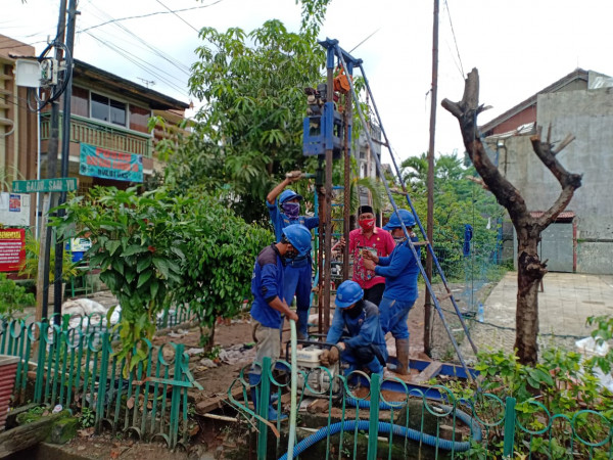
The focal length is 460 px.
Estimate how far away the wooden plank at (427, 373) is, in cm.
510.2
